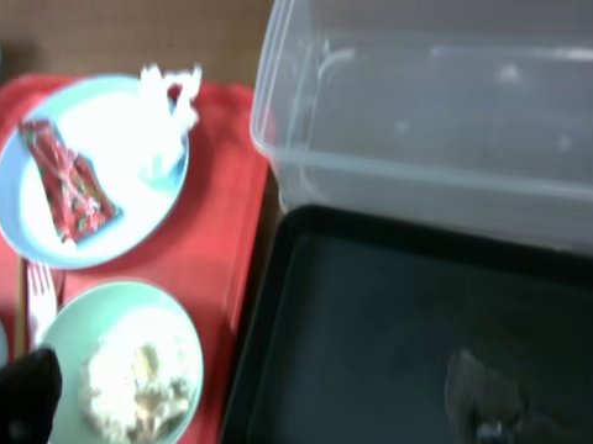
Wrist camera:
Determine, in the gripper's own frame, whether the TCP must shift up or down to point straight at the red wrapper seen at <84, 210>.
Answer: The gripper should go down.
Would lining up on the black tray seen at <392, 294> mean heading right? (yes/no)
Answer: Yes.
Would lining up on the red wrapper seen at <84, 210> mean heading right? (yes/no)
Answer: No.
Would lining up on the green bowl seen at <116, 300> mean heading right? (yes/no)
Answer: No.
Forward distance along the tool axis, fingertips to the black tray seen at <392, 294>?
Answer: Still 16.9 cm.
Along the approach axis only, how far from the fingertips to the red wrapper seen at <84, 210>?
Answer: Close to 24.1 cm.
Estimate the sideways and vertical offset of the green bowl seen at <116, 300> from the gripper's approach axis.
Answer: The sideways and vertical offset from the gripper's axis to the green bowl seen at <116, 300> is 9.9 cm to the left and 10.1 cm down.
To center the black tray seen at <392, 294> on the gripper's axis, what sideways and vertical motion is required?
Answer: It's 10.0 cm to the right and 9.7 cm down in the gripper's frame.
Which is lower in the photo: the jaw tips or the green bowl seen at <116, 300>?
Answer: In the photo, the jaw tips appear lower than the green bowl seen at <116, 300>.
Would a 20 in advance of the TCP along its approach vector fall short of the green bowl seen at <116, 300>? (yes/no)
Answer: No.
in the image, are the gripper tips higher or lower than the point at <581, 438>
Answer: The gripper tips are higher in the image.
